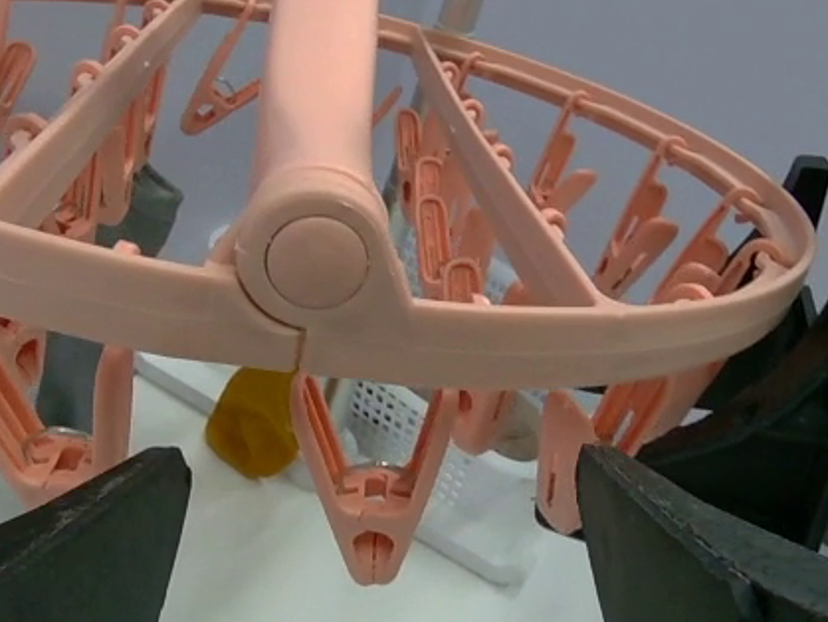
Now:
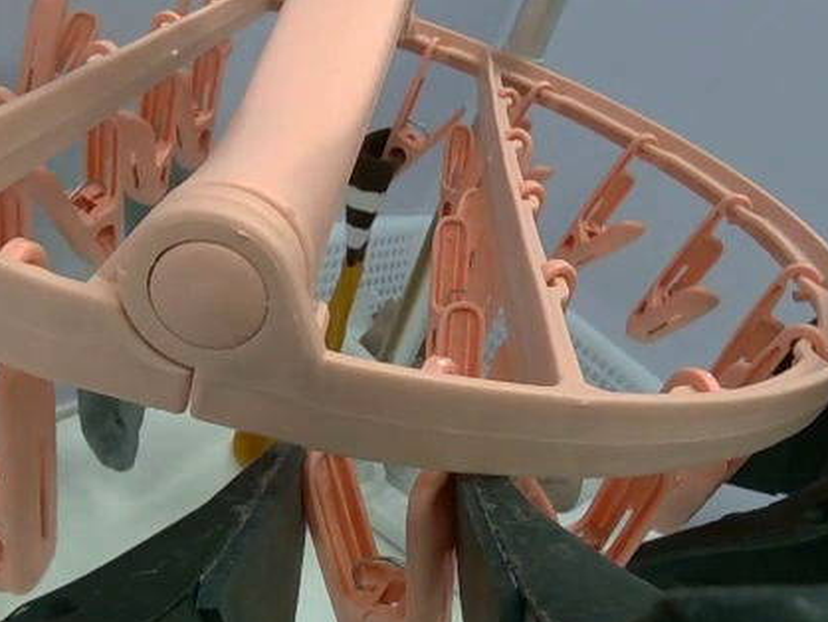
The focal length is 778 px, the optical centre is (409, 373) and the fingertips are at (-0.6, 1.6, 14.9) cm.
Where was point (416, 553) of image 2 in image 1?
[431, 457]
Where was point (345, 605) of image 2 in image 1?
[340, 508]
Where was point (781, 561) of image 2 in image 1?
[721, 460]
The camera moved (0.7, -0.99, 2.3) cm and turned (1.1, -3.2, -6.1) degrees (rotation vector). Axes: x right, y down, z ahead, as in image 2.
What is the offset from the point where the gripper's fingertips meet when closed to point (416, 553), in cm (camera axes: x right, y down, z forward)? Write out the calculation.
In image 1: (431, 457)
Lens distortion: small
Corrected for the turn = (431, 457) rotated by (-1.1, 3.2, 6.1) degrees = (465, 477)
Shift in y = 477 - 553 = -76 px
Pixels from centre = 477 - 373 = 104 px
Depth = (focal length * move down - pixels from centre * move ahead) / shift = (778 * (-0.99) - 104 * 2.3) / (-76) = (-770.22 - 239.2) / (-76) = -1009.42 / (-76) = 13.3 cm
Right of the camera = (x - centre x) * depth / focal length = (416 - 409) * 13.3 / 778 = 0.1 cm
Down from the camera = (y - centre y) * depth / focal length = (553 - 373) * 13.3 / 778 = 3.1 cm
From the fingertips = (right, down, depth) - fingertips = (0.1, 3.1, 13.3) - (-0.6, 1.6, 14.9) = (0.7, 1.5, -1.6) cm
Between the fingers? yes
